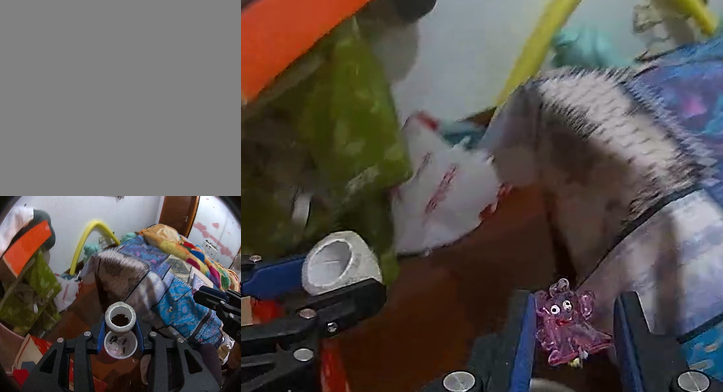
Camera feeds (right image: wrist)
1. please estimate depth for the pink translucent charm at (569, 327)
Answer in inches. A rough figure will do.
Its depth is about 5 in.
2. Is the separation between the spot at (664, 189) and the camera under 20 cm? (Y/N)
N.
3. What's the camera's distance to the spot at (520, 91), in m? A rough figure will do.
Estimated at 0.52 m.
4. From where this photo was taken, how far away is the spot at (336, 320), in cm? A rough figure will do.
I'd say 16 cm.
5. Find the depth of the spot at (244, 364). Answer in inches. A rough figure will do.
Looks like 4 in.
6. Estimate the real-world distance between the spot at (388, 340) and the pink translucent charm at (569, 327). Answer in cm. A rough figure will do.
Just about 82 cm.
